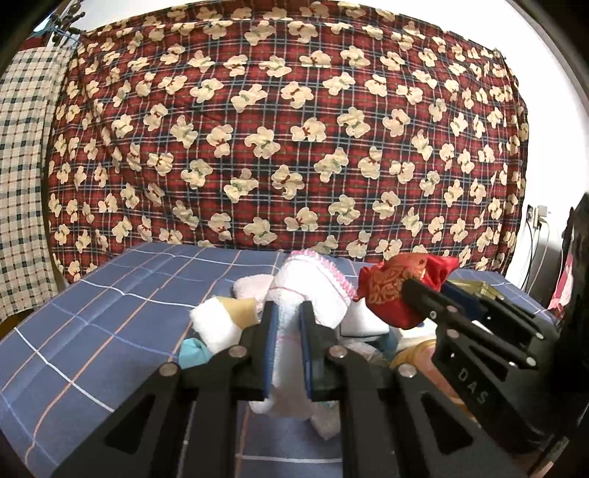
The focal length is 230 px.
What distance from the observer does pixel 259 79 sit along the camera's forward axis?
40.0 centimetres

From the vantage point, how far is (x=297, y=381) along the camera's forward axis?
101 millimetres

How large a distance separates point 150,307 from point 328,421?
10.60 inches

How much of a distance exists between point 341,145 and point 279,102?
0.543ft

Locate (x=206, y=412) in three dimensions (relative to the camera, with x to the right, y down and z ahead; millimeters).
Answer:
(-22, 43, 46)

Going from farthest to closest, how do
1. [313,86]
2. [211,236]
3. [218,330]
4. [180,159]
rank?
[211,236], [180,159], [313,86], [218,330]

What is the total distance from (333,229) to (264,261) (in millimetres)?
179

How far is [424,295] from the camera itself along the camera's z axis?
0.418 ft

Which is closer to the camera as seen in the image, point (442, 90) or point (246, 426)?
point (246, 426)

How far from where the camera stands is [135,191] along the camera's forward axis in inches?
19.57

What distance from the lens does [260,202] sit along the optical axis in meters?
0.489

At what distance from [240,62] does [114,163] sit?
436 millimetres

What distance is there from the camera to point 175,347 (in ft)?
0.699

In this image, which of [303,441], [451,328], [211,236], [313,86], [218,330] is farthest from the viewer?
[211,236]

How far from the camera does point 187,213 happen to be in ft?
1.657

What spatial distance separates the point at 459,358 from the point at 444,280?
0.085 meters

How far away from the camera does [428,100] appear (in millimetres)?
390

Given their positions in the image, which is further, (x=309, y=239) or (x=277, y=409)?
(x=309, y=239)

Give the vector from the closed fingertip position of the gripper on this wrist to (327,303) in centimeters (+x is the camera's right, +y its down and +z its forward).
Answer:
(2.3, -0.4, -0.2)

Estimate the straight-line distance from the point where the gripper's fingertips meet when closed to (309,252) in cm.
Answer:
3.8

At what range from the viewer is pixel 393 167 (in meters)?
0.468

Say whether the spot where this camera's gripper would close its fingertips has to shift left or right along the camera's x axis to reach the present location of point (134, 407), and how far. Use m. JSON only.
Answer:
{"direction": "left", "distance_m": 0.045}

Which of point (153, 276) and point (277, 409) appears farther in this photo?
point (153, 276)

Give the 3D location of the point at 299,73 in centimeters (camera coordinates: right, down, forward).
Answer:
(2.7, -41.0, 39.9)

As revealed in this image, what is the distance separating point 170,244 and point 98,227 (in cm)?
28.4

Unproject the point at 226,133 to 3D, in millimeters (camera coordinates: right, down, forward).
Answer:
(-134, -258, 431)

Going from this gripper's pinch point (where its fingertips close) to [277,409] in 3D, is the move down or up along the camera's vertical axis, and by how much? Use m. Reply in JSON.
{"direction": "down", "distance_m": 0.050}
